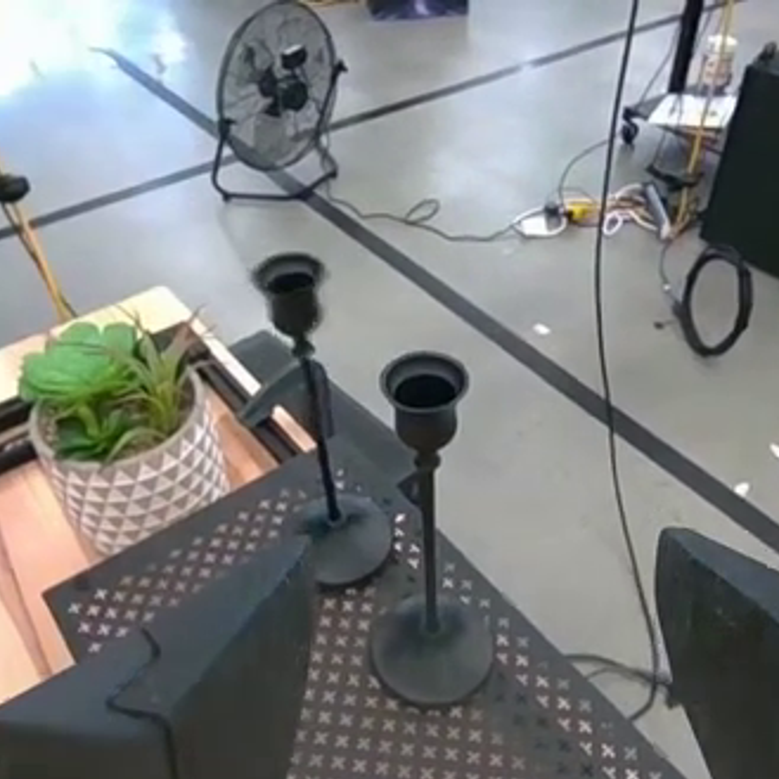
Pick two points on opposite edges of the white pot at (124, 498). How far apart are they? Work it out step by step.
Actual span ≈ 12.7 cm
Opposite edges: (52, 485), (219, 444)
Apparent span = √((219 − 52)² + (485 − 444)²) = 172 px
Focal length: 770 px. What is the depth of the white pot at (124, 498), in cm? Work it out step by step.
Distance = focal length × actual span / apparent span = 770 × 12.7 / 172 = 56.9 cm
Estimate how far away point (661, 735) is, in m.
1.402
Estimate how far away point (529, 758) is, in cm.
39.4
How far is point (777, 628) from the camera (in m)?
0.077
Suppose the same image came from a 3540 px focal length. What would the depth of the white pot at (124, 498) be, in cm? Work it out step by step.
Distance = focal length × actual span / apparent span = 3540 × 12.7 / 172 = 261.4 cm
